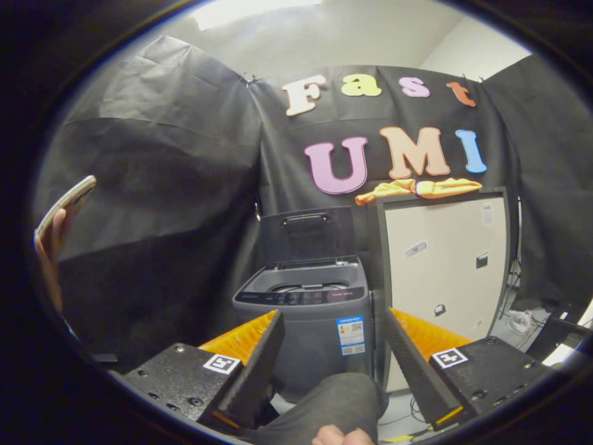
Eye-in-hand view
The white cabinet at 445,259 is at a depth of 33.5 cm.
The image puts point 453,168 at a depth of 76.1 cm.
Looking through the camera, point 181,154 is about 53.0 cm away.
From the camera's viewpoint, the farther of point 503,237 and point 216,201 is point 216,201.
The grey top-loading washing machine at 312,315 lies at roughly 42.9 cm from the camera.
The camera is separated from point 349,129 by 89.2 cm.
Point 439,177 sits 78.4 cm from the camera.
